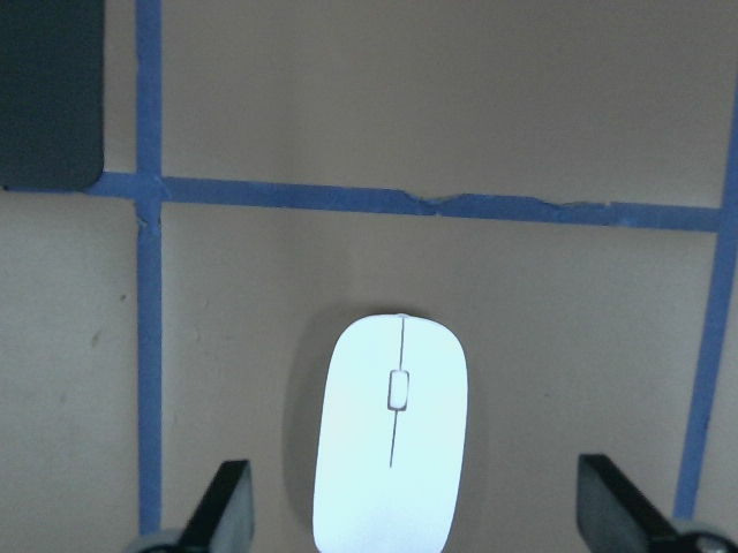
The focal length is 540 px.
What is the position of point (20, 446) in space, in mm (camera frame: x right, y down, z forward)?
(-155, 75, 235)

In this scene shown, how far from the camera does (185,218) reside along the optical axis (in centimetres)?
21.9

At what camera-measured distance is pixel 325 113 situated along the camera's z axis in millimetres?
213

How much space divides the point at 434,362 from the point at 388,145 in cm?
8.9

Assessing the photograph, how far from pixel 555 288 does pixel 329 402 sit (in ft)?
0.346

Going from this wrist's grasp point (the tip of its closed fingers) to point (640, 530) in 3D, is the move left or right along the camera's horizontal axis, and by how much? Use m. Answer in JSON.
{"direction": "right", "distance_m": 0.044}

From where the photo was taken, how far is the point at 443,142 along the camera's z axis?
0.215m

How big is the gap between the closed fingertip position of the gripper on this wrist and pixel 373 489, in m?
0.063

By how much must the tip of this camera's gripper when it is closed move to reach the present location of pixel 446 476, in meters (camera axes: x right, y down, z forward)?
(0.019, 0.023, 0.056)

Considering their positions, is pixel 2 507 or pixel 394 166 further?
pixel 2 507

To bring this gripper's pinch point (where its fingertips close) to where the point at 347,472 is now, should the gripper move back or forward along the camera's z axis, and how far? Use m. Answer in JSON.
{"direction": "forward", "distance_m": 0.054}

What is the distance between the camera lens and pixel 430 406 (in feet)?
0.694

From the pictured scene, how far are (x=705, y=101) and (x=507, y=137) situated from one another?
8.1 cm

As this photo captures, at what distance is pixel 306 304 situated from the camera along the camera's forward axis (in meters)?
0.226

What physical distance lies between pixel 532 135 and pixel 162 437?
20.3 cm

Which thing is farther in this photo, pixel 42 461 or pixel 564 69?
pixel 42 461

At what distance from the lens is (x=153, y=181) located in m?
0.216

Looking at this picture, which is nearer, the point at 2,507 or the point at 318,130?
the point at 318,130

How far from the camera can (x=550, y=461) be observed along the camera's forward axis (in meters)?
0.240

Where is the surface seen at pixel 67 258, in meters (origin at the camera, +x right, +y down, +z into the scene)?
(-0.126, -0.007, 0.221)

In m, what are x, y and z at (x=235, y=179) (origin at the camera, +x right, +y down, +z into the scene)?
(-0.055, -0.039, 0.217)

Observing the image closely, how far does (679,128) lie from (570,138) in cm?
4.5

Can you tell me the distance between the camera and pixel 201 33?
20.7 cm

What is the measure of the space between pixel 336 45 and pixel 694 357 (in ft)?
0.658

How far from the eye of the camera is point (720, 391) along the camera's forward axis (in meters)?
0.236
